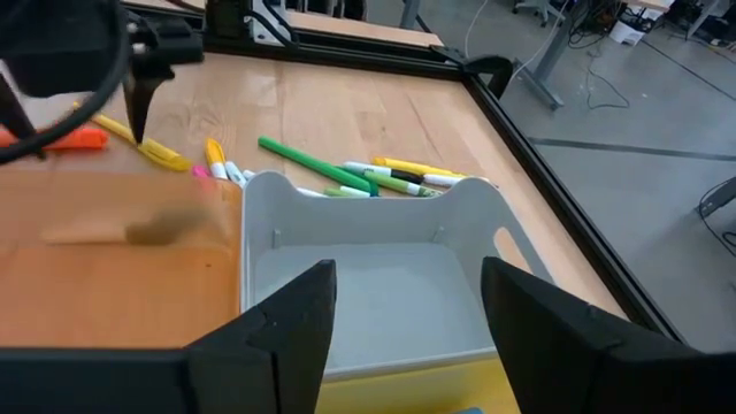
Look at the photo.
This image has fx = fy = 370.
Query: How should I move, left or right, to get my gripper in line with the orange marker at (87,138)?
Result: Looks like left.
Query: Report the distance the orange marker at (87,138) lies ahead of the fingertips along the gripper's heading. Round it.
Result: The orange marker at (87,138): 24 centimetres.
